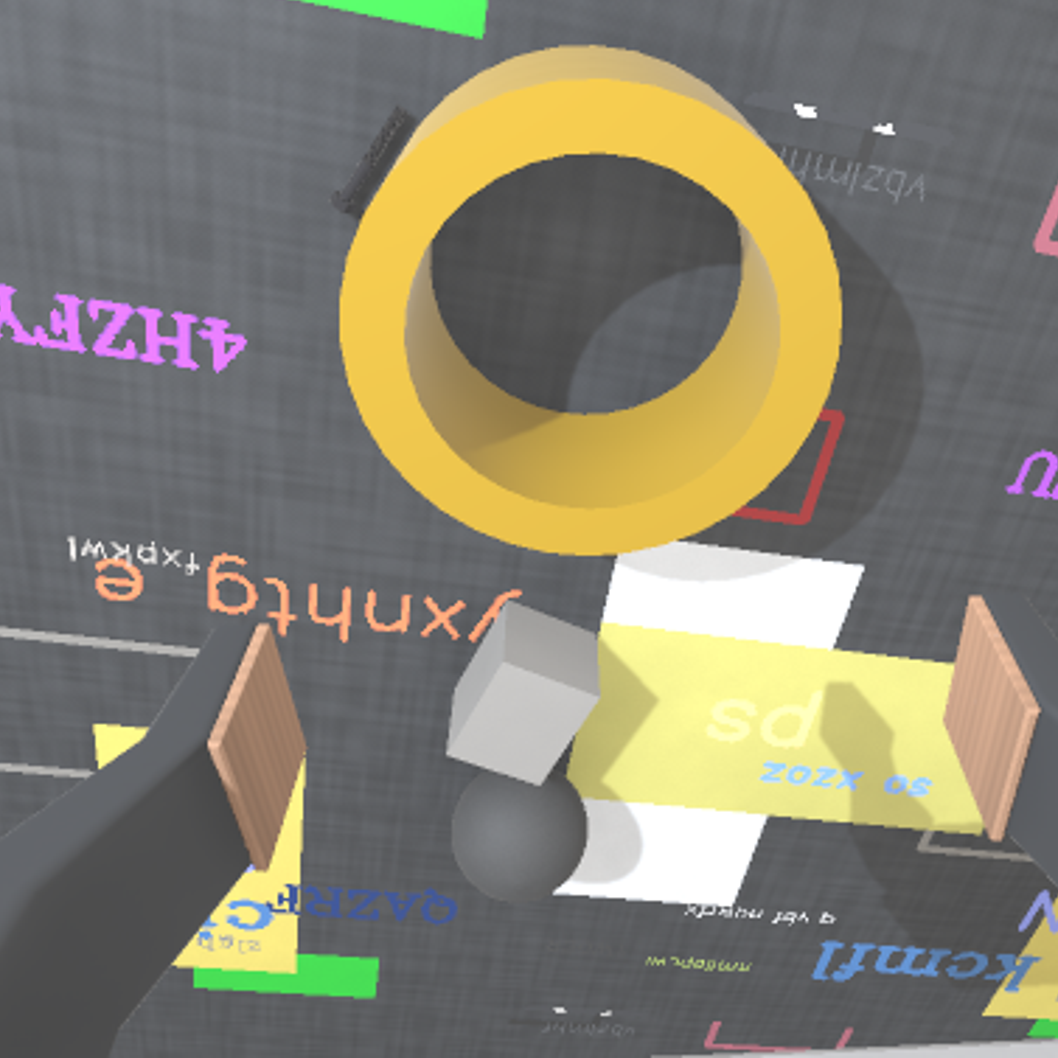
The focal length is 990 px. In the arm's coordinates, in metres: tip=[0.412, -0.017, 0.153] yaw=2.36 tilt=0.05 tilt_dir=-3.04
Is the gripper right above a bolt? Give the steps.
Bolt: pixel (369, 161)
Where the gripper would land: (586, 261)
Gap right in the image ≈ -0.048 m
Gap up in the image ≈ 0.026 m
Image right, in the arm's axes = (cos(yaw), sin(yaw)) = (cos(2.36), sin(2.36)) = (-0.710, 0.704)
Image up, in the arm's axes = (-sin(yaw), cos(yaw)) = (-0.704, -0.710)
Move = gap right · image right + gap up · image up = -0.048 · (-0.710, 0.704) + 0.026 · (-0.704, -0.710) = (0.016, -0.052) m
Target = tip + move = (0.412, -0.017) + (0.016, -0.052) = (0.428, -0.069) m
Length of the move = √(0.016² + (-0.052)²) = 0.054 m
Lined up (within 0.02 m)? 0.054 ≥ 0.02, so no
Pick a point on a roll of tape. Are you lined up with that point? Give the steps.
Roll of tape: pixel (601, 456)
Where the gripper would land: (586, 261)
Gap right in the image ≈ 0.001 m
Gap up in the image ≈ -0.042 m
Image right, in the arm's axes = (cos(yaw), sin(yaw)) = (cos(2.36), sin(2.36)) = (-0.710, 0.704)
Image up, in the arm's axes = (-sin(yaw), cos(yaw)) = (-0.704, -0.710)
Move = gap right · image right + gap up · image up = 0.001 · (-0.710, 0.704) + (-0.042) · (-0.704, -0.710) = (0.029, 0.031) m
Target = tip + move = (0.412, -0.017) + (0.029, 0.031) = (0.441, 0.014) m
Length of the move = √(0.029² + 0.031²) = 0.042 m
Lined up (within 0.02 m)? 0.042 ≥ 0.02, so no
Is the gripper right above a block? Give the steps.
Block: pixel (523, 694)
Where the gripper would land: (586, 261)
Gap right in the image ≈ -0.024 m
Gap up in the image ≈ -0.112 m
Image right, in the arm's axes = (cos(yaw), sin(yaw)) = (cos(2.36), sin(2.36)) = (-0.710, 0.704)
Image up, in the arm's axes = (-sin(yaw), cos(yaw)) = (-0.704, -0.710)
Move = gap right · image right + gap up · image up = -0.024 · (-0.710, 0.704) + (-0.112) · (-0.704, -0.710) = (0.096, 0.063) m
Target = tip + move = (0.412, -0.017) + (0.096, 0.063) = (0.508, 0.046) m
Length of the move = √(0.096² + 0.063²) = 0.115 m
Lined up (within 0.02 m)? 0.115 ≥ 0.02, so no
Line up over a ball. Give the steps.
Ball: pixel (520, 834)
Where the gripper would land: (586, 261)
Gap right in the image ≈ -0.029 m
Gap up in the image ≈ -0.158 m
Image right, in the arm's axes = (cos(yaw), sin(yaw)) = (cos(2.36), sin(2.36)) = (-0.710, 0.704)
Image up, in the arm's axes = (-sin(yaw), cos(yaw)) = (-0.704, -0.710)
Move = gap right · image right + gap up · image up = -0.029 · (-0.710, 0.704) + (-0.158) · (-0.704, -0.710) = (0.132, 0.092) m
Target = tip + move = (0.412, -0.017) + (0.132, 0.092) = (0.544, 0.075) m
Length of the move = √(0.132² + 0.092²) = 0.161 m
Lined up before moving (within 0.02 m)? 0.161 ≥ 0.02, so no
